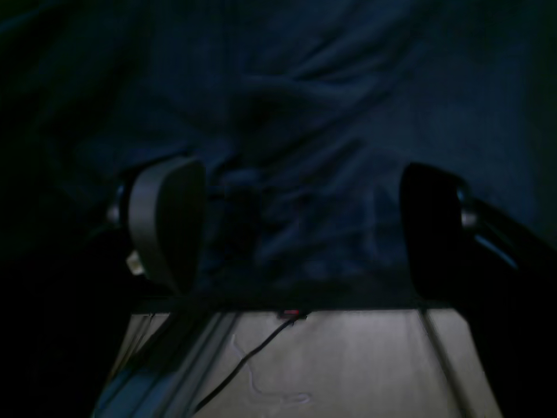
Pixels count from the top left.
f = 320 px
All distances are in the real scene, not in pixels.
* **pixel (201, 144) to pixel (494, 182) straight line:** 181 millimeters
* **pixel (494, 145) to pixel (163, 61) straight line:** 202 millimeters
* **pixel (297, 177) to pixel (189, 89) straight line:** 85 millimeters
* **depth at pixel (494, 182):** 183 millimeters
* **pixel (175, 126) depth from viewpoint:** 205 millimeters
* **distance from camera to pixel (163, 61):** 195 millimeters
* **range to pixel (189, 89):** 197 millimeters
